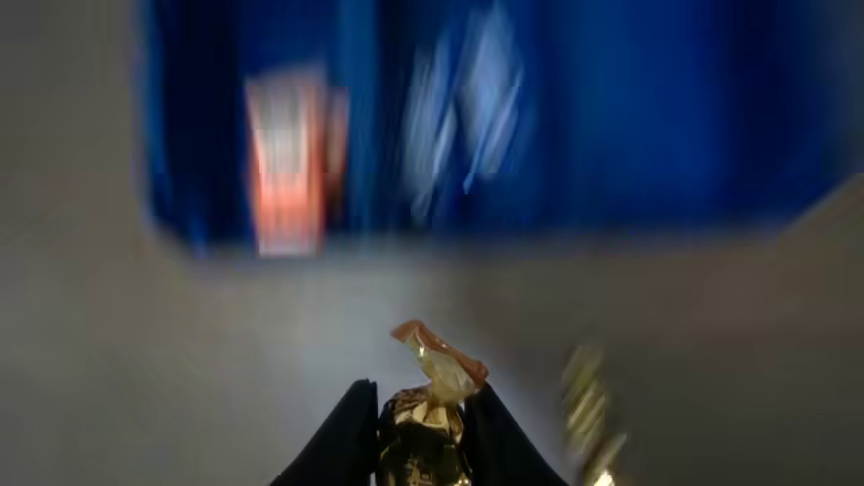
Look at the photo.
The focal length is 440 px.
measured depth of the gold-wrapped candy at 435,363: 9.3 centimetres
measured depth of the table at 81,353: 25.4 centimetres
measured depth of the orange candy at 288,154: 21.2 centimetres
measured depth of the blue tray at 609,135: 22.8 centimetres
